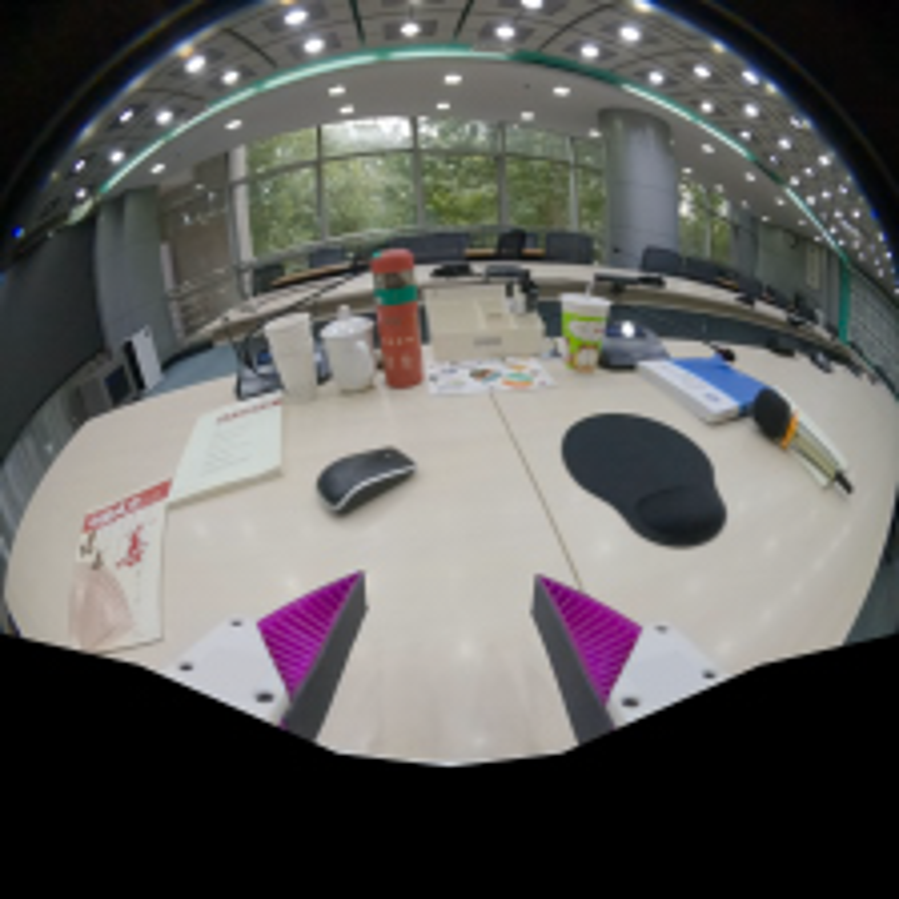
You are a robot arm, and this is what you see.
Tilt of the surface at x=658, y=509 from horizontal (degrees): 8
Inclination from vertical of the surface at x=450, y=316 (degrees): 55
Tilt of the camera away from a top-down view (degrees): 55
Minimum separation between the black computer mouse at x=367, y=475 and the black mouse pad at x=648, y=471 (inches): 6.6
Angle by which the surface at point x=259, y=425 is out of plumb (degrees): 89
